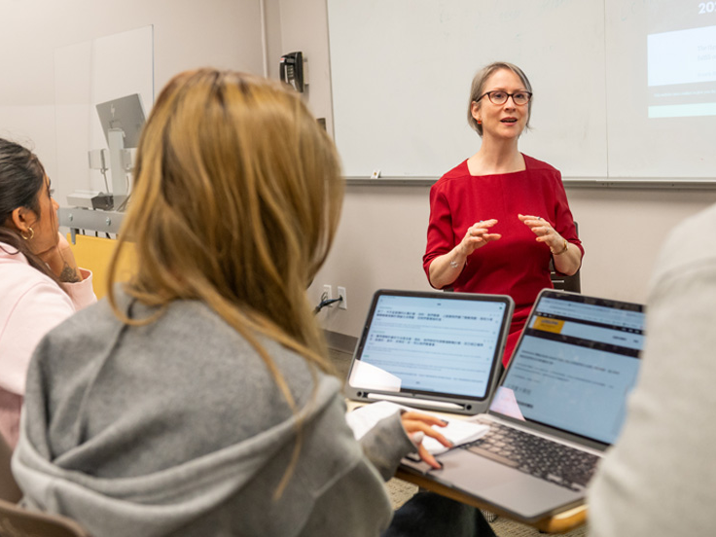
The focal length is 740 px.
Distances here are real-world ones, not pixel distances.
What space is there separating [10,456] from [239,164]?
666mm

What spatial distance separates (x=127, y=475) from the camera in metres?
0.84

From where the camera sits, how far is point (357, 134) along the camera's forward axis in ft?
13.6

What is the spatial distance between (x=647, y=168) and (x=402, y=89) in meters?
1.40

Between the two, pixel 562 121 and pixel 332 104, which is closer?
pixel 562 121

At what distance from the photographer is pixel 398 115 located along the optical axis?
3843 millimetres

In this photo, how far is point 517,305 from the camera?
2186 millimetres

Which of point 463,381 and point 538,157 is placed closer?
point 463,381

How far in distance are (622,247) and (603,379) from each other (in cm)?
183

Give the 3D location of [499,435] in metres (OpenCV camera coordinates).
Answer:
(0.25, 0.29, 1.32)

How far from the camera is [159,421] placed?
32.2 inches

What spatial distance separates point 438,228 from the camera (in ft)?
7.62

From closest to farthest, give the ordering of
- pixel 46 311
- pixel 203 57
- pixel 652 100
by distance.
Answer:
pixel 46 311 → pixel 652 100 → pixel 203 57

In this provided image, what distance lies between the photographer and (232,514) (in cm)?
83

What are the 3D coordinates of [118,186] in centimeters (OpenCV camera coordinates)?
(-115, -39, 352)

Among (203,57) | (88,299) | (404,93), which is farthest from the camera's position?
(203,57)

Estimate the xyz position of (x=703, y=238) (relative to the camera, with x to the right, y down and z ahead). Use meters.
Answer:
(0.24, -0.02, 0.52)

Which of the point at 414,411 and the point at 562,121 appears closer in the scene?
the point at 414,411

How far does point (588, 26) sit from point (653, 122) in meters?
0.46

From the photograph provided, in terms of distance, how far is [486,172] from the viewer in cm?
231

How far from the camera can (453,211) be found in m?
2.30

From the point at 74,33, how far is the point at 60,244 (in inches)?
88.4

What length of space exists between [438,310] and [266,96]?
0.72 meters
